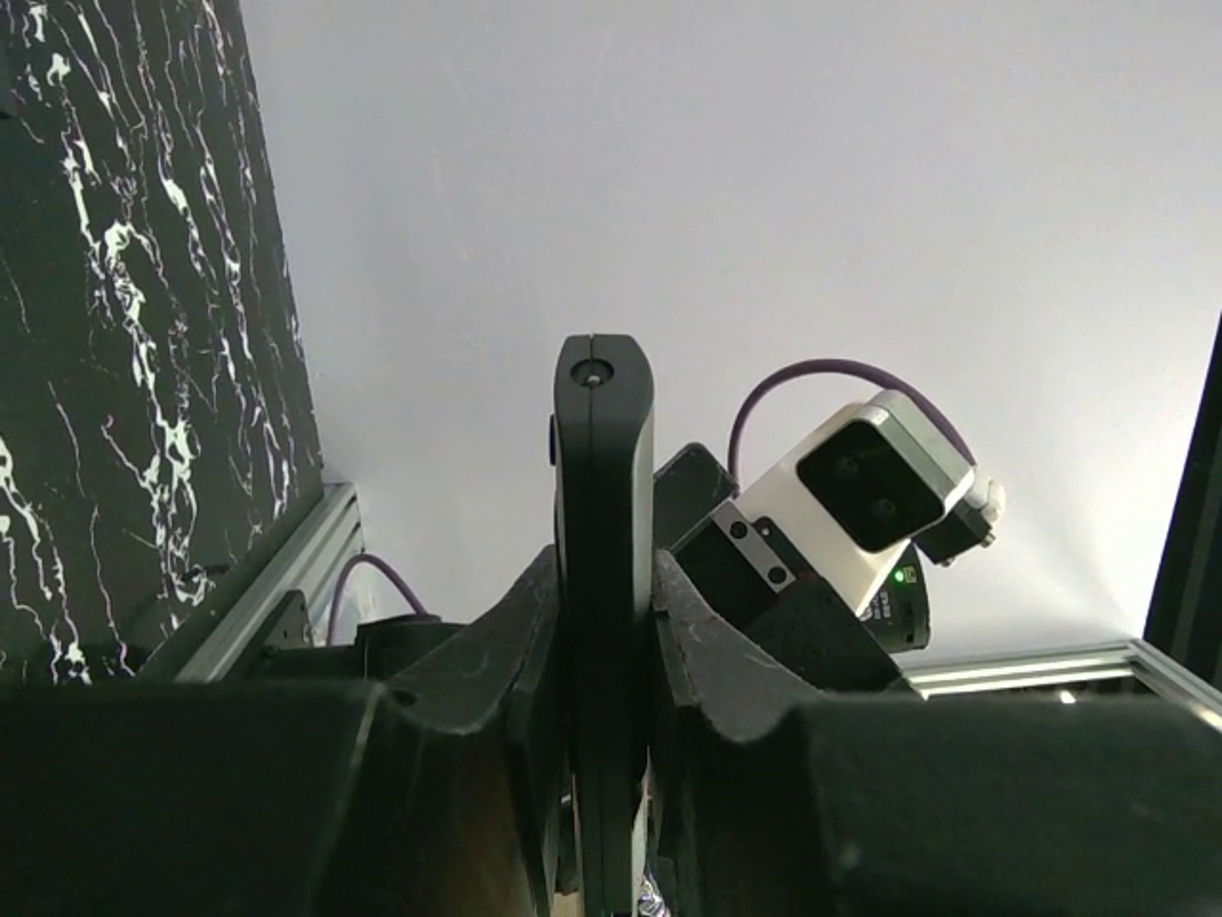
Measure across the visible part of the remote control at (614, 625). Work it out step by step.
True span ≈ 1.2 cm
Edges: (562, 625), (650, 625)
Span in pixels = 650 - 562 = 88 px
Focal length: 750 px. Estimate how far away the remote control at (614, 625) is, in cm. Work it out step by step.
Depth = focal length × true span / span in pixels = 750 × 1.2 / 88 = 10.2 cm
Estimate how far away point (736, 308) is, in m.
0.751
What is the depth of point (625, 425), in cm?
9.1
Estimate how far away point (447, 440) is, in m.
0.771
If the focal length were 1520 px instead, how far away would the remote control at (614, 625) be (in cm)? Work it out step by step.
Depth = focal length × true span / span in pixels = 1520 × 1.2 / 88 = 20.7 cm
